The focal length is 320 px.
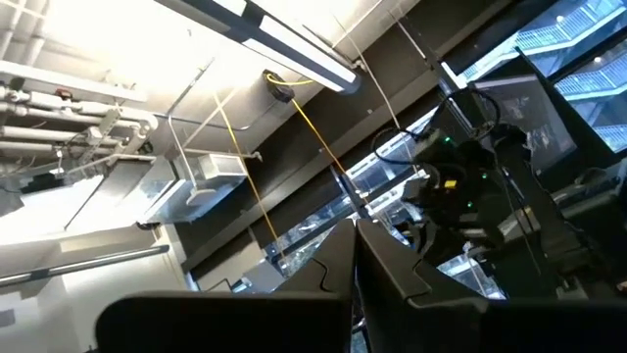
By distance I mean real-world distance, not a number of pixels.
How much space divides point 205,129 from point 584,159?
3285mm

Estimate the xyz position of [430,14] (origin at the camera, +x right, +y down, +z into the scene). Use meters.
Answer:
(1.142, -1.657, 3.150)

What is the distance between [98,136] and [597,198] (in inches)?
130.75

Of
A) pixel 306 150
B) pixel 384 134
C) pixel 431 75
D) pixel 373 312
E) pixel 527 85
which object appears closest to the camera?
pixel 373 312

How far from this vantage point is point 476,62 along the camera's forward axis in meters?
3.07

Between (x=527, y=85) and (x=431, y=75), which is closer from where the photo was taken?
(x=527, y=85)

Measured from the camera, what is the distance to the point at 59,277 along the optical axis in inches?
142.90

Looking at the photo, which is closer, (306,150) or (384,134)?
(384,134)

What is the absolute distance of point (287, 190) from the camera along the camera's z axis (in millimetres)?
3901

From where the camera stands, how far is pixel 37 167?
2.75 m

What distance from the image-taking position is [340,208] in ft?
12.15

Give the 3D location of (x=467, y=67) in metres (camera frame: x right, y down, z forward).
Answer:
(1.488, -1.108, 3.098)

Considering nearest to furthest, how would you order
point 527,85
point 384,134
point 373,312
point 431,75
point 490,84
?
point 373,312, point 490,84, point 527,85, point 431,75, point 384,134

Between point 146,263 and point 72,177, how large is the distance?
182.2 cm

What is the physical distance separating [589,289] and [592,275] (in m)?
0.04

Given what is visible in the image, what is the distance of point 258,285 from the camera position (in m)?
4.15

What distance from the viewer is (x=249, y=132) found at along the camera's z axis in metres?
3.91

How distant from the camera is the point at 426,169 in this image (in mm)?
500

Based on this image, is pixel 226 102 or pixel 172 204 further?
pixel 172 204

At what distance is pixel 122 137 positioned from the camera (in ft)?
9.89

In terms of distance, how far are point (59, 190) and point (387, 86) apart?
349.2cm

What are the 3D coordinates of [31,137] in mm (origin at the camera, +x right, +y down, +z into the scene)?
(-2246, -333, 2476)

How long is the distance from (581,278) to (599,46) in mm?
3202
